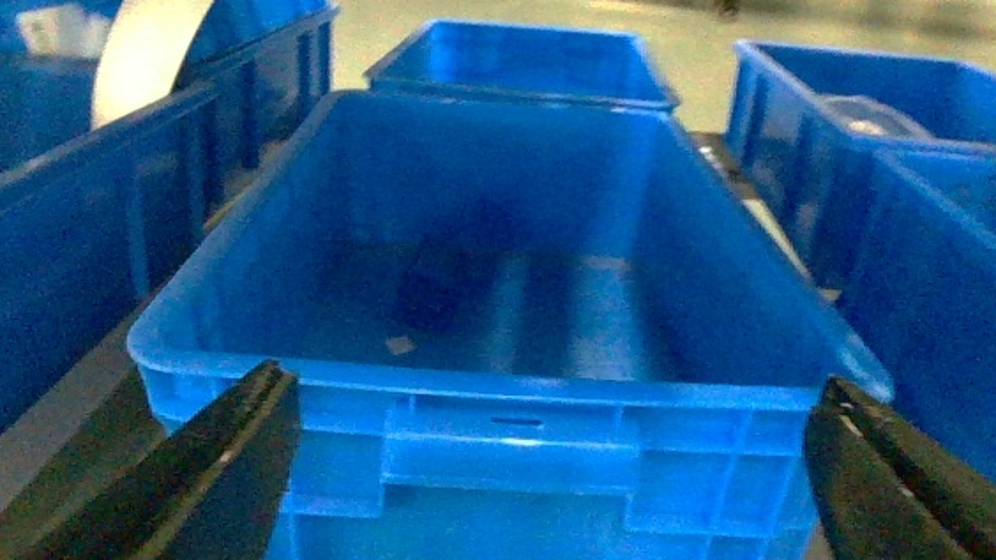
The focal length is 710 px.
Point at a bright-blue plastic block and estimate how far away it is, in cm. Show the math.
Position in the image: (576, 446)
Opposite edges: (131, 352), (873, 359)
Size in the image = sqrt((873 - 131)^2 + (359 - 352)^2) = 742 px
Real size: about 31.1 cm
Distance = focal length * real size / size in the image = 710 * 31.1 / 742 = 29.8 cm
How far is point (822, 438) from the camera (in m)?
0.098
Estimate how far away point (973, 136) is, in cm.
98.7
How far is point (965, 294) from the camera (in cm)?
47.4
